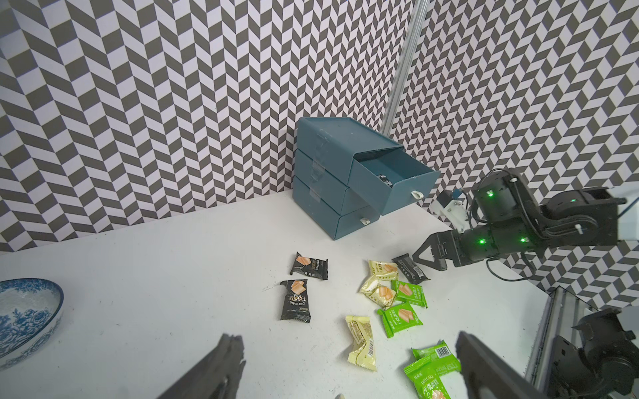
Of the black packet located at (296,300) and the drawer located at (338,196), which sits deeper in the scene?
The drawer.

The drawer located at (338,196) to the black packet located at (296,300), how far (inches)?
9.0 inches.

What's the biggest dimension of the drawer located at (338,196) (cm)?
20.8 centimetres.

